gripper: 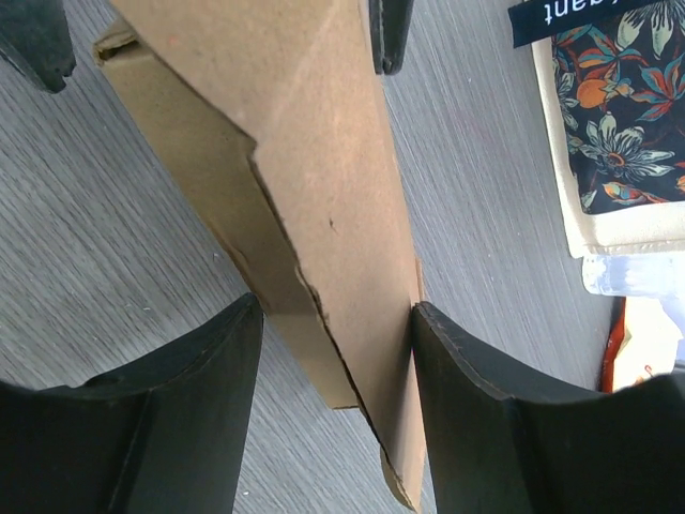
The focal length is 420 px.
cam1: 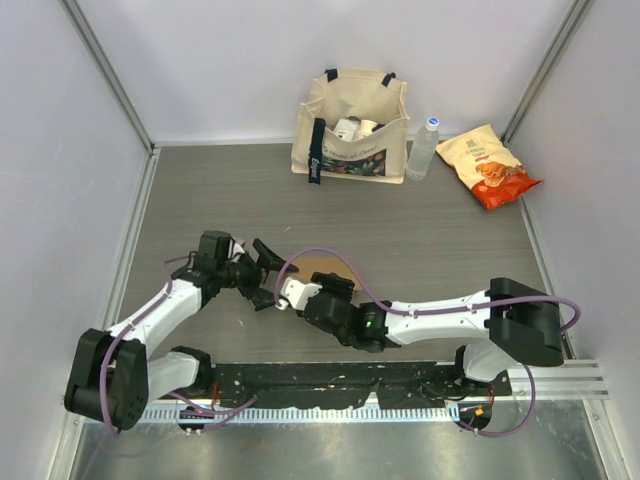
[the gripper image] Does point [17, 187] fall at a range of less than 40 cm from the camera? Yes.
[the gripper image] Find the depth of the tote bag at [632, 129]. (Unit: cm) 36.8
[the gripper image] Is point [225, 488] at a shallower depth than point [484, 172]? Yes.
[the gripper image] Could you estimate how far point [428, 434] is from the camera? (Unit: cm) 11.8
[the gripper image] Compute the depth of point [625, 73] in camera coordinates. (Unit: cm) 35.3
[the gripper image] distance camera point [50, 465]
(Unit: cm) 4.7
